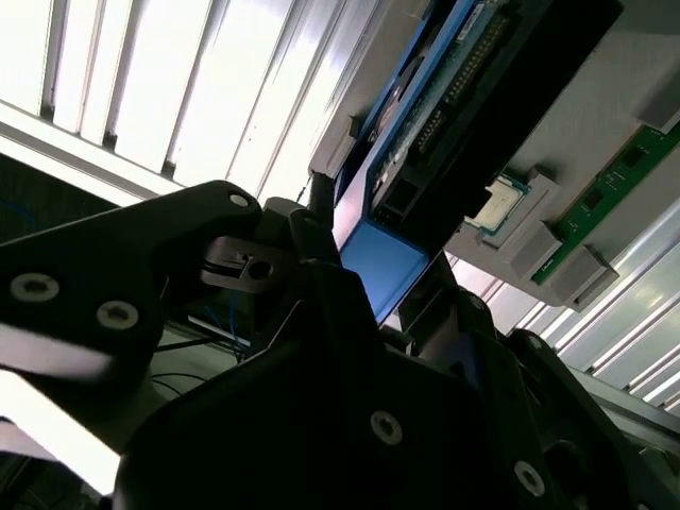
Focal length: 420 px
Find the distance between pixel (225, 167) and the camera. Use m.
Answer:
0.271 metres.
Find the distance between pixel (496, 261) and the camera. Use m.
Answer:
0.281 metres.
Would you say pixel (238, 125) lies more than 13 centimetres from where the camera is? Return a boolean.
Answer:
True
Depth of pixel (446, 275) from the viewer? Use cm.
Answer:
13.1 centimetres.
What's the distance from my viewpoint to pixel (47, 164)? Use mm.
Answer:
276 millimetres.
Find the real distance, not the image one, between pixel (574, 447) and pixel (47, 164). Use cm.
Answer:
32.4 centimetres.
